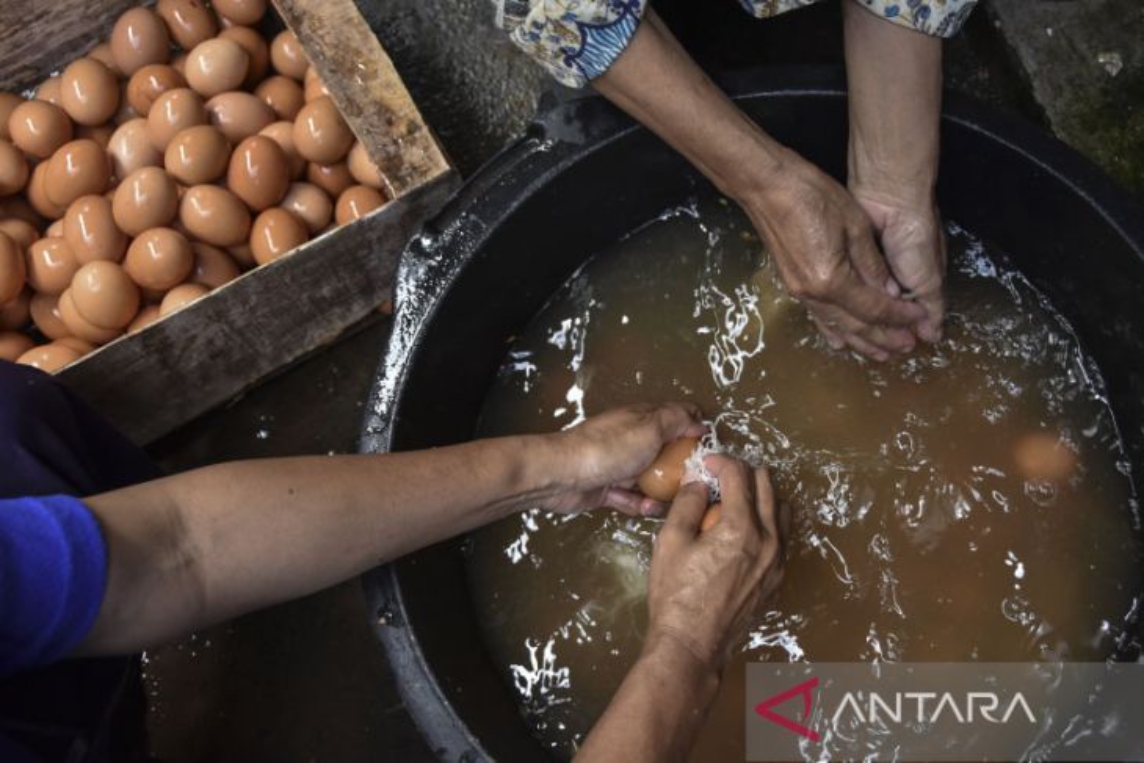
A grasp on the brown egg at pixel (259, 173) requires a jaw opening of about 4.4 centimeters.
